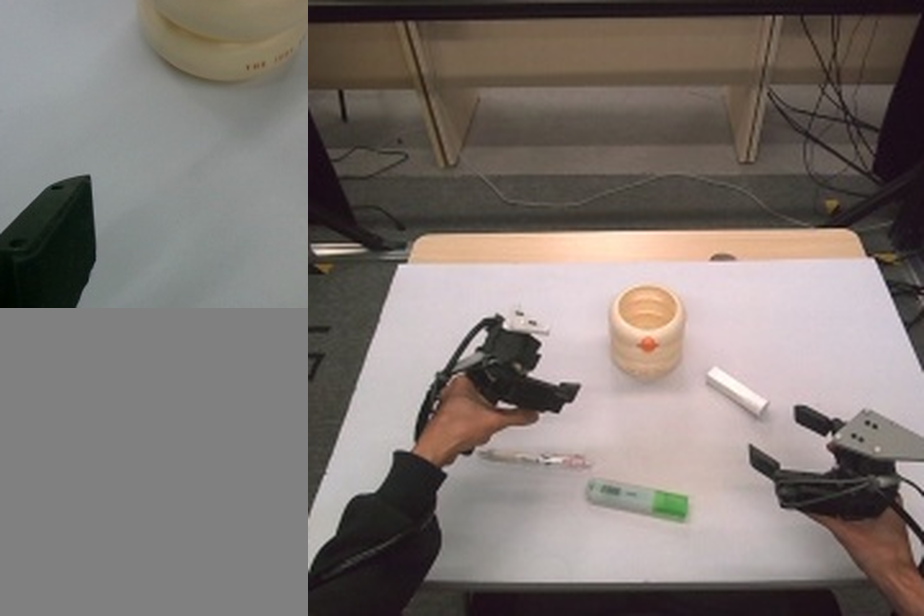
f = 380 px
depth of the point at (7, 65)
23.5 centimeters
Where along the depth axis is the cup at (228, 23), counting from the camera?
17.6 centimeters
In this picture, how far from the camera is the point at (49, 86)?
22.8 centimeters
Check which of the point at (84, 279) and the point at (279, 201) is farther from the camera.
The point at (279, 201)
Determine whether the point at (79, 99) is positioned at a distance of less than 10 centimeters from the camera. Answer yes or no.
No
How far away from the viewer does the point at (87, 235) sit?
9.5 centimeters
